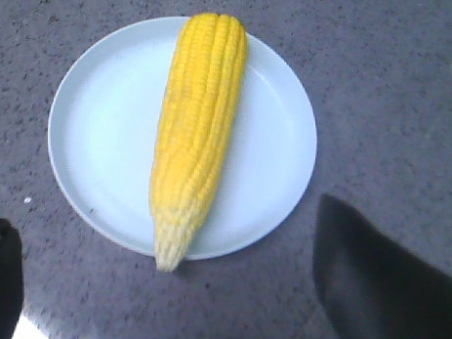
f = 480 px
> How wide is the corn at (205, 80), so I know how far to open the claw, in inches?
1.8 inches
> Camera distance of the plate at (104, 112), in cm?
35.3 centimeters
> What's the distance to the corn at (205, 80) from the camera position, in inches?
12.3 inches
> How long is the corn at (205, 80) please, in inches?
6.9 inches
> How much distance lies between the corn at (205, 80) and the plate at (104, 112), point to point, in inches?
3.3 inches
